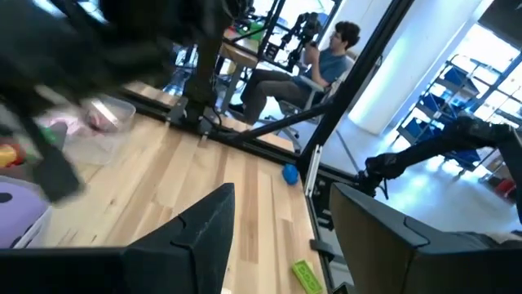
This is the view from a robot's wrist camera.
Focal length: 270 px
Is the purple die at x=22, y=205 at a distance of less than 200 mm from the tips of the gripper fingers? no
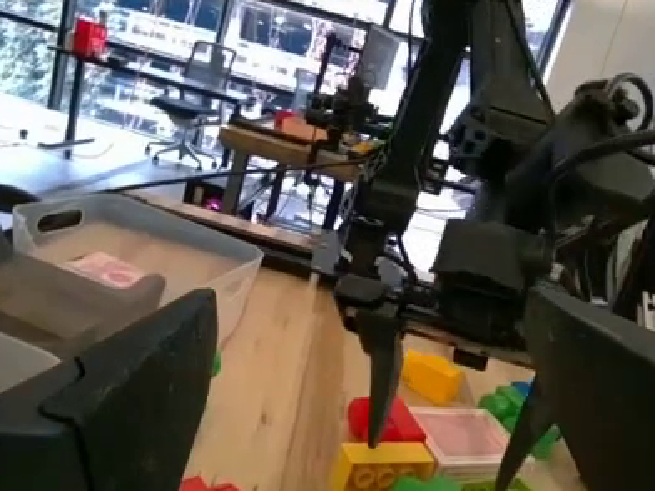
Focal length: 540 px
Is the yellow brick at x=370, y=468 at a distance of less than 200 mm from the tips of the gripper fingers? no
